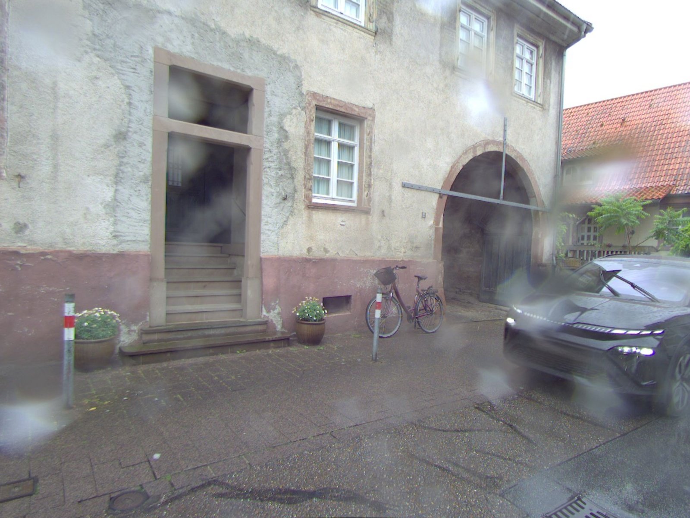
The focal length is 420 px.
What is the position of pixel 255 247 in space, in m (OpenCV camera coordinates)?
(-1.32, -0.16, 6.27)

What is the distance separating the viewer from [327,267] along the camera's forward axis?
6887 millimetres

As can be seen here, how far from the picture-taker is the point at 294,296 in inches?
258

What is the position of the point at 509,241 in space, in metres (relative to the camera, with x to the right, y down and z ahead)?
(4.43, -0.46, 11.37)

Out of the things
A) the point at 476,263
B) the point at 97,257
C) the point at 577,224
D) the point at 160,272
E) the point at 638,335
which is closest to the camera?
the point at 638,335

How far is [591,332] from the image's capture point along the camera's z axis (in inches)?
188

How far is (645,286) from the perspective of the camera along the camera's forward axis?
4474 millimetres

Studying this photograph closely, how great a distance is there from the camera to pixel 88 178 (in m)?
4.97

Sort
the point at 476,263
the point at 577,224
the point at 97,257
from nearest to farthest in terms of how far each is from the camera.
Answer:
the point at 97,257
the point at 476,263
the point at 577,224

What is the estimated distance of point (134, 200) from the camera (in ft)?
17.2

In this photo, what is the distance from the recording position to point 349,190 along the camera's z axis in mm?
7476

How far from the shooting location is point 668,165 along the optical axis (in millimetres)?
17807

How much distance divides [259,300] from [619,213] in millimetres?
11376

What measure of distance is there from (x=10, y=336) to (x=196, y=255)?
9.40ft

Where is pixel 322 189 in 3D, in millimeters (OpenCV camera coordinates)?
(-384, -1115, 7163)

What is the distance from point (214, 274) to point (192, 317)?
3.16ft

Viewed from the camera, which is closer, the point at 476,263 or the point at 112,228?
the point at 112,228

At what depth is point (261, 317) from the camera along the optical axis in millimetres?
6127

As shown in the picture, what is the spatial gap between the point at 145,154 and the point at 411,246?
4.74 m

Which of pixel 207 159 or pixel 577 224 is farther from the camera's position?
pixel 577 224

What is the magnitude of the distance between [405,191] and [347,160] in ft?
4.18

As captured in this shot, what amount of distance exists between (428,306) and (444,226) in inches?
232

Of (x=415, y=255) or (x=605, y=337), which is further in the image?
(x=415, y=255)
